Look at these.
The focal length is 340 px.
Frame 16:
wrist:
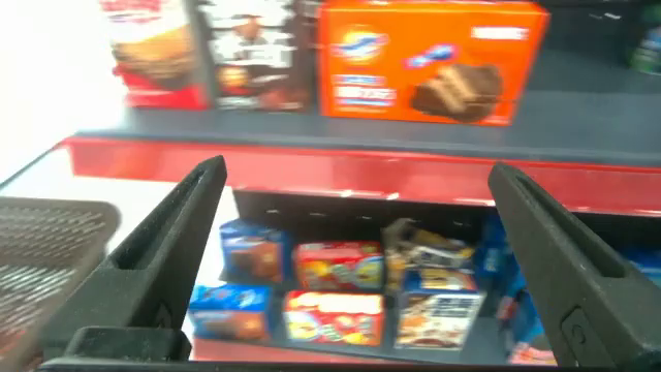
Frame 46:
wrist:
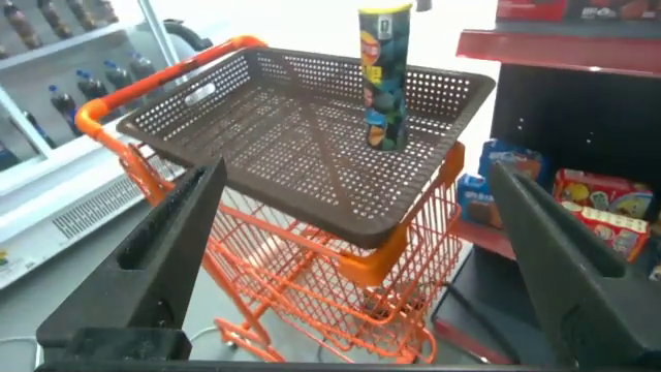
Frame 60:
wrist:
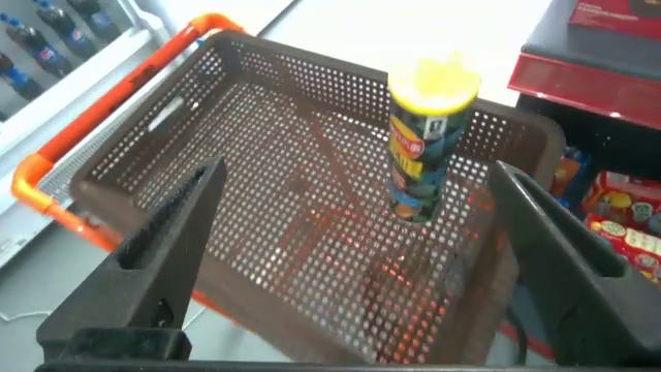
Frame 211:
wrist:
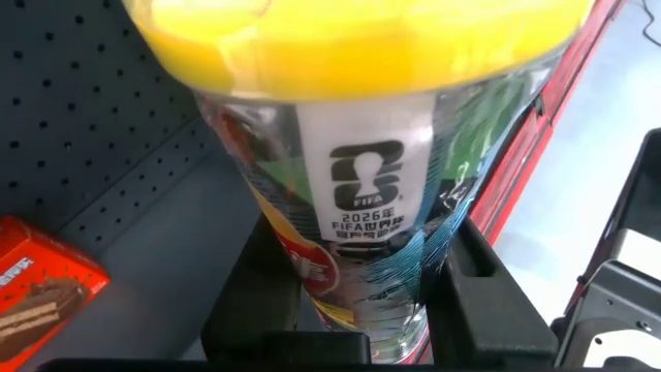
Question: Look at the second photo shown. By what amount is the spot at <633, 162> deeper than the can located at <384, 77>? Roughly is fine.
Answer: 7 inches.

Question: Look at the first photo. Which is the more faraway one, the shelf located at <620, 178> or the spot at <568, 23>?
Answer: The spot at <568, 23>.

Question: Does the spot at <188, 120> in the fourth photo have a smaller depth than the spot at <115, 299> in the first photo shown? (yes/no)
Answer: No.

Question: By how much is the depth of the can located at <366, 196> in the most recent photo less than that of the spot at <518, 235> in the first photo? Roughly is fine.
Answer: 2 inches.

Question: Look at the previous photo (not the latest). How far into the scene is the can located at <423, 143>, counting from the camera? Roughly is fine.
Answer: 11 inches.

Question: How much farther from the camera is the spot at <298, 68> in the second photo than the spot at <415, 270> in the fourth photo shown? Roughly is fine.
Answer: 24 inches.

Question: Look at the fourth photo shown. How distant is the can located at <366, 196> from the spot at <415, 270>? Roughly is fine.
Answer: 1 inch.

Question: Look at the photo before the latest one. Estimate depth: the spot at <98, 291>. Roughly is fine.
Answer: 3 inches.

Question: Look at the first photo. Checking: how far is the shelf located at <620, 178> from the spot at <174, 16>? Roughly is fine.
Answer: 15 inches.

